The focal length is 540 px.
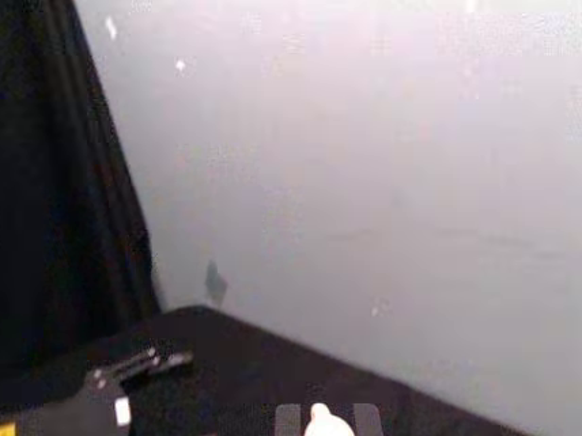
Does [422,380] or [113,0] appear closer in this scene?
[422,380]

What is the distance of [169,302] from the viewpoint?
1.000 metres

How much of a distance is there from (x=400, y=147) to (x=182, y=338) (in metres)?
0.455

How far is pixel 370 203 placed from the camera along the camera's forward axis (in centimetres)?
53.0

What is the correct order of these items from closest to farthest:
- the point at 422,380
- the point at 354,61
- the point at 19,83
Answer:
1. the point at 354,61
2. the point at 422,380
3. the point at 19,83

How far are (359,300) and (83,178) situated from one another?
57.0 centimetres

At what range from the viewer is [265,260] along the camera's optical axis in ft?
2.310

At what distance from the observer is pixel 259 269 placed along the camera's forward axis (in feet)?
2.372

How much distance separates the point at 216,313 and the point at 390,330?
1.195 feet

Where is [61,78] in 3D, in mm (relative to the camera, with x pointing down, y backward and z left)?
(-230, -901, 377)

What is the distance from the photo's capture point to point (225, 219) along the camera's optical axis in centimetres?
75.3

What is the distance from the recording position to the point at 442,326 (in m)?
0.501

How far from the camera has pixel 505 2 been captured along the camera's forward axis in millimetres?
376

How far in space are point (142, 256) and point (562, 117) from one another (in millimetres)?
785

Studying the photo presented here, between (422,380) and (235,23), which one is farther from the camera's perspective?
(235,23)

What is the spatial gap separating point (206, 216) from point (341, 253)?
0.278 metres

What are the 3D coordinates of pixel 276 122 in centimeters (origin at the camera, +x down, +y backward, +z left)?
(-10.5, -60.5, 1.6)

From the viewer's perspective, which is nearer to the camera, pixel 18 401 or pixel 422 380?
pixel 422 380

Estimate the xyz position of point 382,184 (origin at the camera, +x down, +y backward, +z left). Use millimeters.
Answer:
(-32, -510, -87)

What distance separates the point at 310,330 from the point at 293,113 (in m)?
0.273

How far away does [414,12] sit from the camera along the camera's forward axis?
0.434 metres

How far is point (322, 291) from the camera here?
630 mm

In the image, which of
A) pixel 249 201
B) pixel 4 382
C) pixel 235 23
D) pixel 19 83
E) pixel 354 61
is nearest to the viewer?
pixel 354 61
